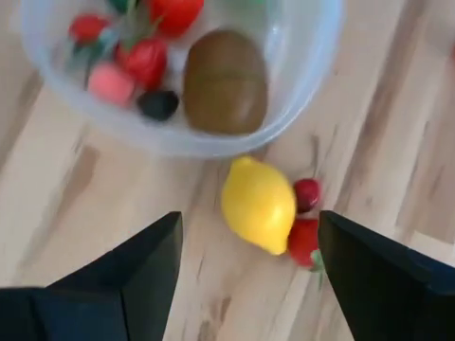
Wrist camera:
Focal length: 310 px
To carry something from the small dark berry at (158, 104) over to the yellow lemon at (258, 206), which direction in the camera image does the arm travel, right or left? Right
To decrease the gap between the yellow lemon at (258, 206) and the small dark berry at (158, 104) by moving only the yellow lemon at (258, 206), do I sweep it left or right in the image? Left
